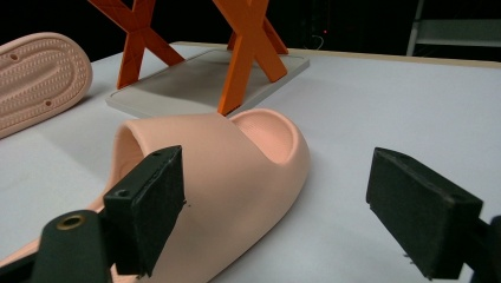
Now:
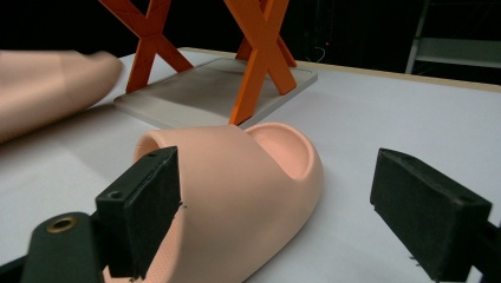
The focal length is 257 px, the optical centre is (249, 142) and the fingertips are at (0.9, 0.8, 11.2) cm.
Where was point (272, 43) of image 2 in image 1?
[257, 28]
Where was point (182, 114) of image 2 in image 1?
[172, 107]
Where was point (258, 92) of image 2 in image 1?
[245, 80]
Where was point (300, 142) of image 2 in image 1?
[285, 127]
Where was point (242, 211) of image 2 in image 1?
[222, 197]
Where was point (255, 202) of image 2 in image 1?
[235, 188]
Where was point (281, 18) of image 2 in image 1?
[266, 2]
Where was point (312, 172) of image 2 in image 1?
[296, 156]
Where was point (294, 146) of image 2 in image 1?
[280, 132]
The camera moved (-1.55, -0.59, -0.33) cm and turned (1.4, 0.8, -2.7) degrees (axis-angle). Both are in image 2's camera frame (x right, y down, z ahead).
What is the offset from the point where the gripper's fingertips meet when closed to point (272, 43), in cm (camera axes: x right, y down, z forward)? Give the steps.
Match in image 1: (257, 28)
Lens distortion: small
With the camera's turn undone = (257, 28) rotated by (-1.4, -0.8, 2.7) degrees = (259, 36)
Parallax in x = 259 - 272 = -13 px
Pixels from centre = 259 - 249 = 10 px
Depth = (focal length * move right - pixels from centre * move ahead) / parallax = (257 * (-1.55) - 10 * (-0.33)) / (-13) = (-398.35 - (-3.3)) / (-13) = -395.05 / (-13) = 30.4 cm
Right of the camera = (x - centre x) * depth / focal length = (272 - 249) * 30.4 / 257 = 2.7 cm
Down from the camera = (y - centre y) * depth / focal length = (43 - 142) * 30.4 / 257 = -11.7 cm
From the fingertips = (right, down, depth) - fingertips = (2.7, -11.7, 30.4) - (0.9, 0.8, 11.2) = (1.8, -12.5, 19.2) cm
Would the fingertips close on that exact spot? no
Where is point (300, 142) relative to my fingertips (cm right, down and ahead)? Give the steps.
Match in image 1: (285, 127)
Lens distortion: small
With the camera's turn undone = (285, 127) rotated by (-1.4, -0.8, 2.7) degrees = (282, 135)
Parallax in x = 282 - 300 = -18 px
Pixels from centre = 282 - 249 = 33 px
Depth = (focal length * move right - pixels from centre * move ahead) / parallax = (257 * (-1.55) - 33 * (-0.33)) / (-18) = (-398.35 - (-10.89)) / (-18) = -387.46 / (-18) = 21.5 cm
Right of the camera = (x - centre x) * depth / focal length = (300 - 249) * 21.5 / 257 = 4.3 cm
Down from the camera = (y - centre y) * depth / focal length = (142 - 142) * 21.5 / 257 = 0.0 cm
From the fingertips = (right, down, depth) - fingertips = (4.3, 0.0, 21.5) - (0.9, 0.8, 11.2) = (3.4, -0.8, 10.3) cm
Would the fingertips close on that exact spot? no
